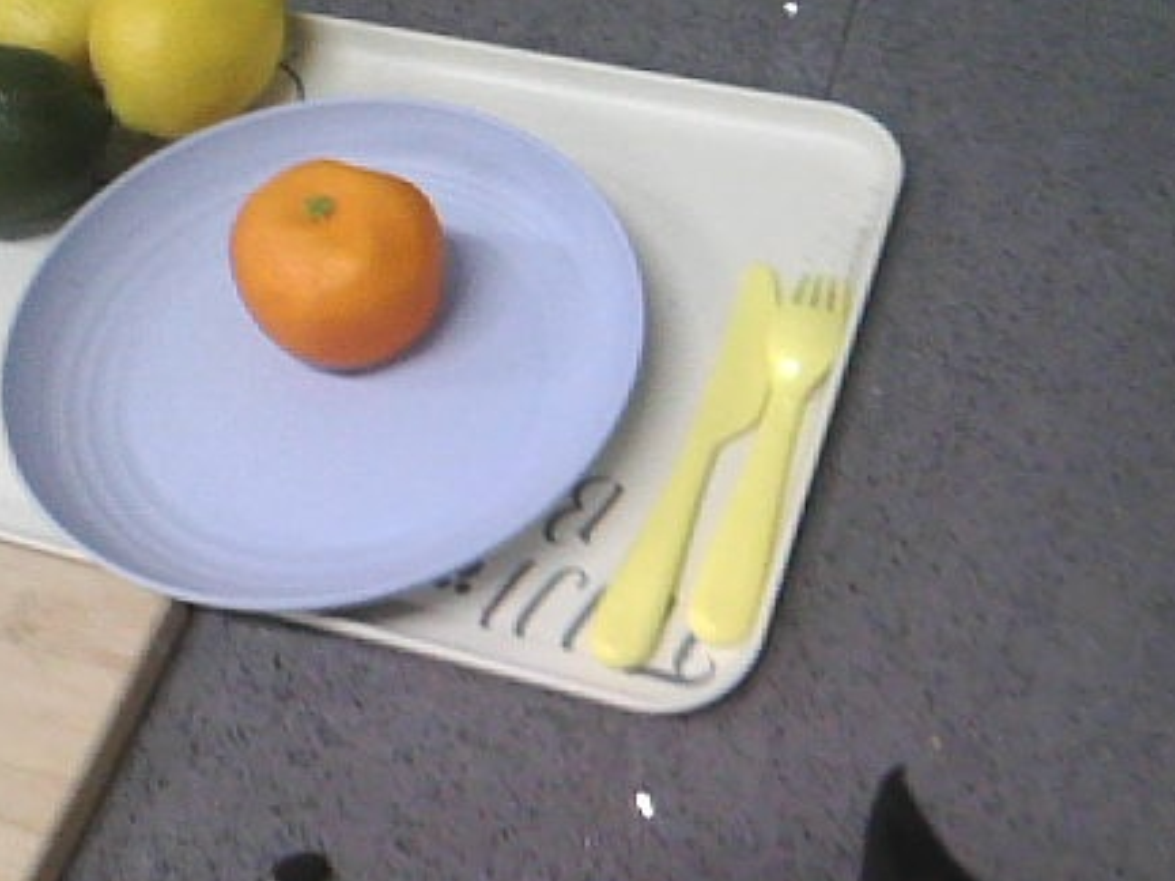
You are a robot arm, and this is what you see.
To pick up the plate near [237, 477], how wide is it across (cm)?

That'd be about 23.3 centimetres.

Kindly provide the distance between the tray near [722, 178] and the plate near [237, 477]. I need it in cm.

Approximately 22.1 centimetres.

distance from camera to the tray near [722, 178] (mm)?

The camera is 528 millimetres from the tray near [722, 178].

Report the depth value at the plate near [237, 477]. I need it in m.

It's roughly 0.480 metres from the lens.

